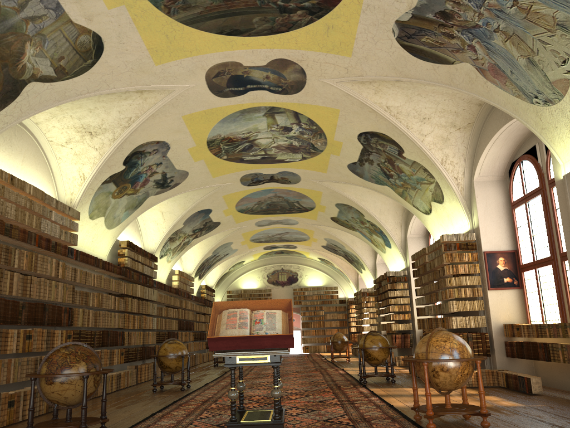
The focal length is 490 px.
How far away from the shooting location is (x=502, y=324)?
12402 millimetres

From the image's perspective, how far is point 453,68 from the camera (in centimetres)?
955

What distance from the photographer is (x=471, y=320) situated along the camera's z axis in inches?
490

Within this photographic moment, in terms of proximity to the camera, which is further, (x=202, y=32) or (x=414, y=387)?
(x=202, y=32)

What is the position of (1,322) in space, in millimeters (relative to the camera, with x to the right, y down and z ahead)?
(-5401, 1874, 9398)

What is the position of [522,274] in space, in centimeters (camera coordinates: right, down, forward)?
(599, 127, 1244)

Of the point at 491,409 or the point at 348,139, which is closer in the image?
the point at 491,409

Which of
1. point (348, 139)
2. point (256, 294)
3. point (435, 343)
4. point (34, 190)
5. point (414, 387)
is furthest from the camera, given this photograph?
point (256, 294)

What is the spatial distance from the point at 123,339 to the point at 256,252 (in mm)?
19919

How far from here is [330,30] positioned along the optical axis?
9897 millimetres

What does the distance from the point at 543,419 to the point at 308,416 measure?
3.71 metres

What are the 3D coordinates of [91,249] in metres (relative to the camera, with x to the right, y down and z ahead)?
(-6.00, 0.81, 15.31)

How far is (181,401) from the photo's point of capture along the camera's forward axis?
36.7 feet

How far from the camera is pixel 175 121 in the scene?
13305 mm

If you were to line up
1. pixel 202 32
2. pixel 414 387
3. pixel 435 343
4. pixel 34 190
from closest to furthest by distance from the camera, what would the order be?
1. pixel 435 343
2. pixel 414 387
3. pixel 202 32
4. pixel 34 190

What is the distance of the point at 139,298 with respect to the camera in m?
18.7

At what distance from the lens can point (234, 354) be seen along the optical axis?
23.4 feet

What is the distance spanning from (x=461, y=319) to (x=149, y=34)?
978 cm

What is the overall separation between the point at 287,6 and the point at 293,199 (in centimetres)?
1369

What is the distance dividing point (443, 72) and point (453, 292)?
563 cm

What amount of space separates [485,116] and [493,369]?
20.7ft

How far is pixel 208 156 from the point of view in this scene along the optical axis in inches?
642

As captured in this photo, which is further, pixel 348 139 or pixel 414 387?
pixel 348 139
